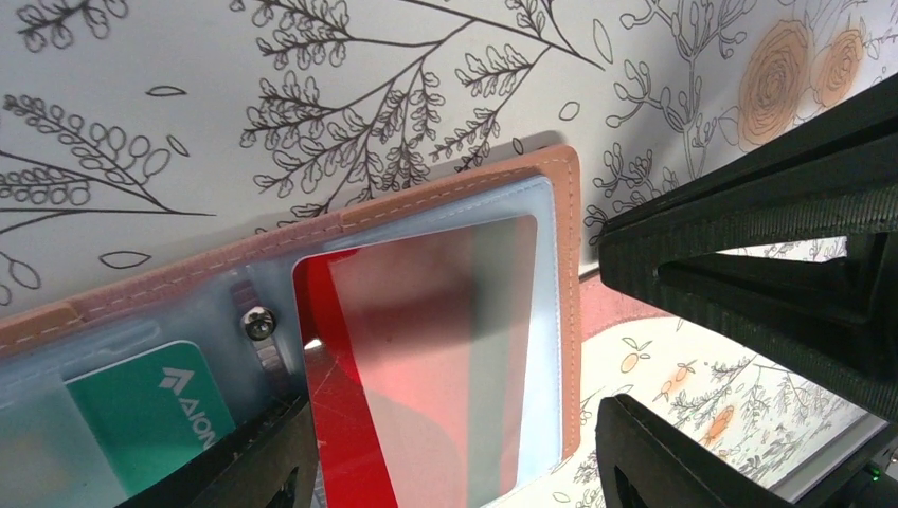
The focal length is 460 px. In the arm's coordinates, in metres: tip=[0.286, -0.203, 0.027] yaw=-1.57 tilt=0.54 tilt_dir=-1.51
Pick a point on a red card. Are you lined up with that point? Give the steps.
Red card: pixel (349, 423)
Going straight down, the gripper lands at: (423, 374)
Gap right in the picture ≈ -0.018 m
Gap up in the picture ≈ -0.006 m
Picture right, in the arm's axes = (cos(yaw), sin(yaw)) = (cos(-1.57), sin(-1.57)) = (0.001, -1.000)
Picture up, in the arm's axes = (-sin(yaw), cos(yaw)) = (1.000, 0.001)
Move = gap right × picture right + gap up × picture up = -0.018 × (0.001, -1.000) + (-0.006) × (1.000, 0.001) = (-0.006, 0.018) m
Goal = tip + move = (0.286, -0.203) + (-0.006, 0.018) = (0.280, -0.185) m
Length of the move = √((-0.006)² + 0.018²) = 0.019 m
Lined up (within 0.02 m)? 0.019 < 0.02, so yes
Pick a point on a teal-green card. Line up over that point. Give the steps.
Teal-green card: pixel (148, 413)
Going straight down, the gripper lands at: (423, 374)
Gap right in the picture ≈ -0.053 m
Gap up in the picture ≈ 0.013 m (as if seen from straight overhead; perspective puts the point's pixel below the landing spot)
Picture right, in the arm's axes = (cos(yaw), sin(yaw)) = (cos(-1.57), sin(-1.57)) = (0.001, -1.000)
Picture up, in the arm's axes = (-sin(yaw), cos(yaw)) = (1.000, 0.001)
Move = gap right × picture right + gap up × picture up = -0.053 × (0.001, -1.000) + 0.013 × (1.000, 0.001) = (0.013, 0.053) m
Goal = tip + move = (0.286, -0.203) + (0.013, 0.053) = (0.299, -0.150) m
Length of the move = √(0.013² + 0.053²) = 0.055 m
Lined up already (within 0.02 m)? 0.055 ≥ 0.02, so no
